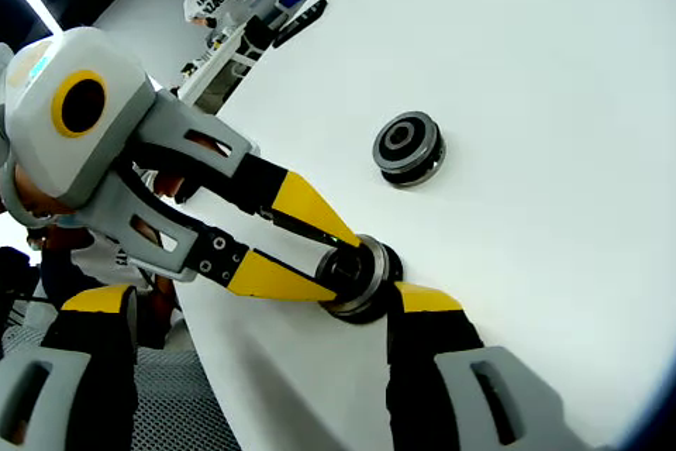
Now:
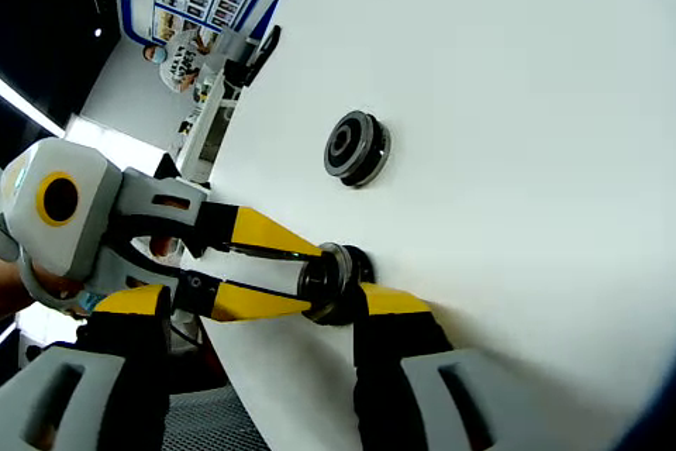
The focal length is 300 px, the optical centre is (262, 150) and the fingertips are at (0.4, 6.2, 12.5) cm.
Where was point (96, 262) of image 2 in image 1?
[98, 190]
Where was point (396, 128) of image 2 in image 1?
[453, 143]
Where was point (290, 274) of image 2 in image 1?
[313, 257]
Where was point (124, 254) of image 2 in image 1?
[135, 188]
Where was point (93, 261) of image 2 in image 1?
[95, 187]
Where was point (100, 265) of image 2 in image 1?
[102, 194]
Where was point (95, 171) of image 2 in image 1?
[130, 82]
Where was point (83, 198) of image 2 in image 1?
[109, 110]
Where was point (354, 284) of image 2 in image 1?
[390, 283]
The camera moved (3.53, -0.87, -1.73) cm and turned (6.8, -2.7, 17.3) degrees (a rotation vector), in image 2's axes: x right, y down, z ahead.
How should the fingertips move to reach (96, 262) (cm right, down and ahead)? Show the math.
Same point in image 1: (98, 190)
Lens distortion: too large to triangulate
Depth ≈ 15.0 cm
Right of the camera ≈ -9.9 cm
Down from the camera ≈ 6.7 cm
Offset = (right, down, depth) - fingertips = (-9.9, 6.7, 15.0) - (0.4, 6.2, 12.5) = (-10.3, 0.5, 2.5) cm
Would the fingertips close on that exact spot? no
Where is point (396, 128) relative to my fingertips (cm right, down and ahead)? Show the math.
Same point in image 1: (453, 143)
Lens distortion: too large to triangulate
Depth ≈ 15.8 cm
Right of the camera ≈ 7.6 cm
Down from the camera ≈ -1.2 cm
Offset = (right, down, depth) - fingertips = (7.6, -1.2, 15.8) - (0.4, 6.2, 12.5) = (7.2, -7.4, 3.3) cm
Would the fingertips close on that exact spot? no
